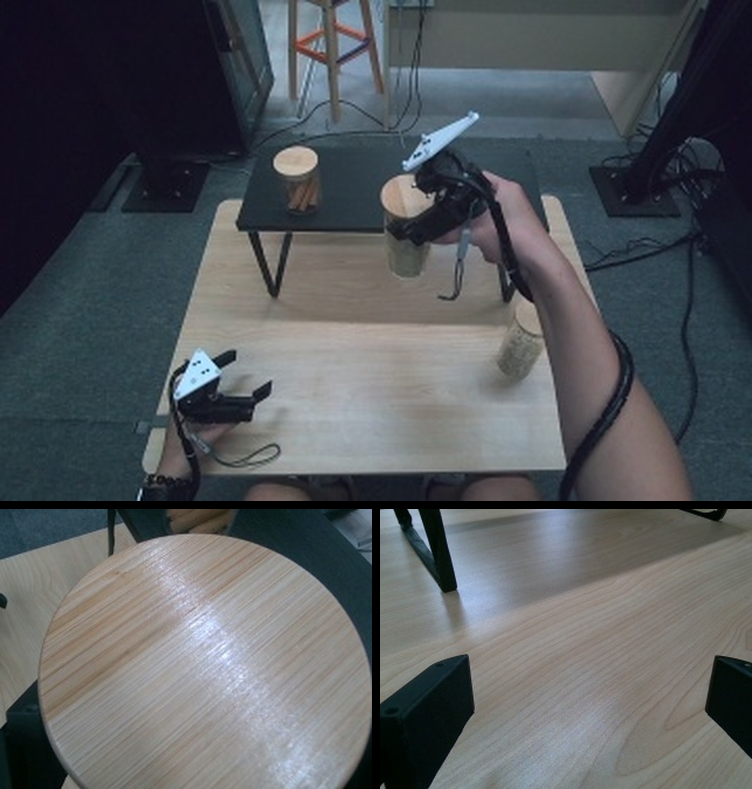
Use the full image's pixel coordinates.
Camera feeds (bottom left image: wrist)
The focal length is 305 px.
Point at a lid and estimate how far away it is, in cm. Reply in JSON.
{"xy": [203, 676], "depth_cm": 6.8}
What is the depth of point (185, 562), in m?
0.081
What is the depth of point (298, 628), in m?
0.074
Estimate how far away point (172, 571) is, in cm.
8.0
